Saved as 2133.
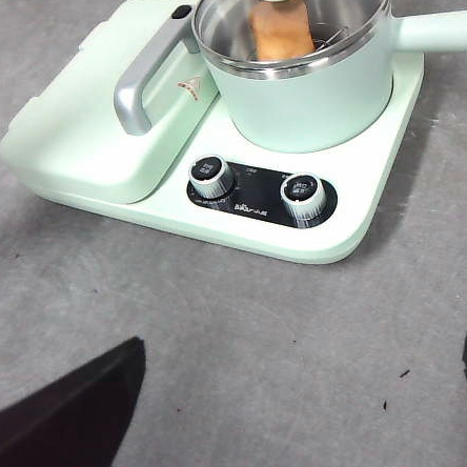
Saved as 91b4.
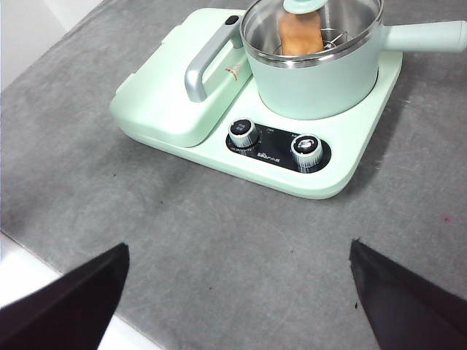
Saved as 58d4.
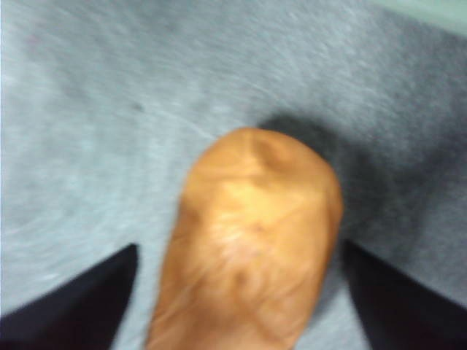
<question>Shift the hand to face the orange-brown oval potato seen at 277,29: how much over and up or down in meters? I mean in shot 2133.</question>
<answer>0.021 meters to the left, 0.089 meters up.</answer>
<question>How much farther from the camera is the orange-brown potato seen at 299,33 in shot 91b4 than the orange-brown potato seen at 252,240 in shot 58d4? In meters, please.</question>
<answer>0.281 meters.</answer>
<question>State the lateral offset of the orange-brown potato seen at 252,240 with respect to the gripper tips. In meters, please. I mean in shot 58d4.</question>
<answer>0.002 meters to the right.</answer>
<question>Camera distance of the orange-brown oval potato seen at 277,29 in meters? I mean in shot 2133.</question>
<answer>0.370 meters.</answer>
